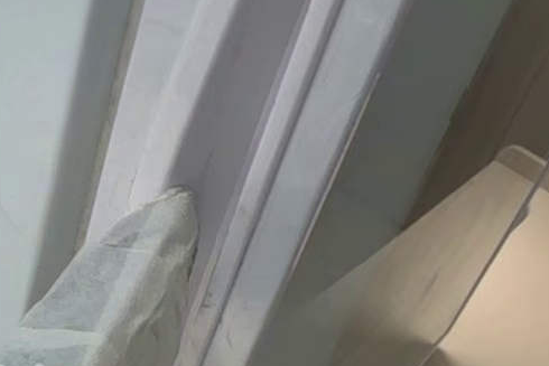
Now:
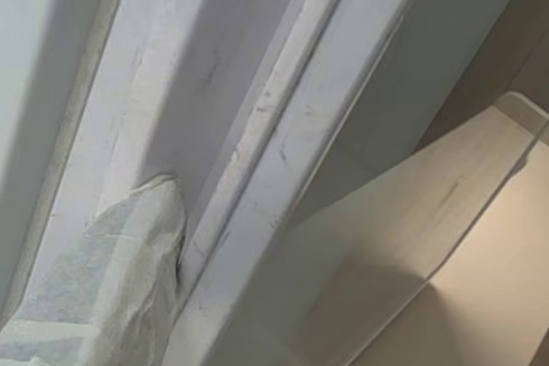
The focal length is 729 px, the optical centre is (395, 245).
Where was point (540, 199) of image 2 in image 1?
[545, 246]
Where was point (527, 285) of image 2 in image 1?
[537, 336]
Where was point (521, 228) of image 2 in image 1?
[528, 279]
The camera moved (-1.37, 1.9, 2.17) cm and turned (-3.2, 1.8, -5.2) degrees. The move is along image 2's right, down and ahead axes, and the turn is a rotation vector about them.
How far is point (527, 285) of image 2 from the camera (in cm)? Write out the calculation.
In image 1: (537, 336)
Lens distortion: small
With the camera's turn undone = (537, 336) rotated by (3.2, -1.8, 5.2) degrees = (506, 306)
Shift in x = 506 - 527 = -21 px
Pixels from centre = 506 - 395 = 111 px
Depth = (focal length * move right - pixels from centre * move ahead) / shift = (729 * (-1.37) - 111 * 2.17) / (-21) = (-998.73 - 240.87) / (-21) = -1239.6 / (-21) = 59.0 cm
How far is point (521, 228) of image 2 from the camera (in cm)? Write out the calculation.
In image 1: (528, 279)
Lens distortion: small
With the camera's turn undone = (528, 279) rotated by (3.2, -1.8, 5.2) degrees = (503, 249)
Shift in y = 249 - 228 = 21 px
Pixels from centre = 249 - 245 = 4 px
Depth = (focal length * move down - pixels from centre * move ahead) / shift = (729 * 1.9 - 4 * 2.17) / 21 = (1385.1 - 8.68) / 21 = 1376.42 / 21 = 65.5 cm
